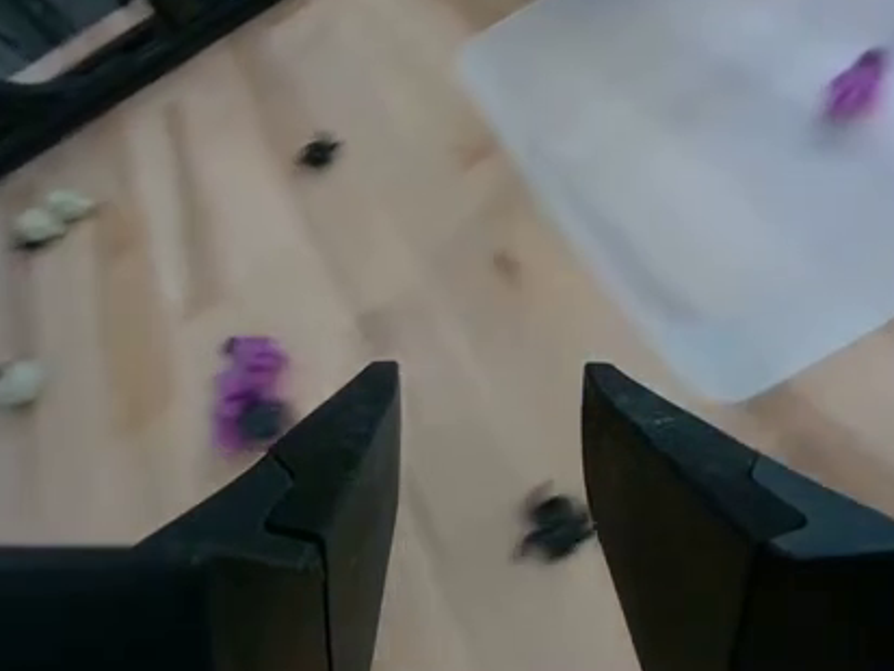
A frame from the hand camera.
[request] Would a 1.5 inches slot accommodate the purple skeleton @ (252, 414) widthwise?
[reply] Yes
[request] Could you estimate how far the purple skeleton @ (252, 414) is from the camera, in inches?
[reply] 12.2 inches
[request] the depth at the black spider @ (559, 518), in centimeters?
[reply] 24.3 centimeters
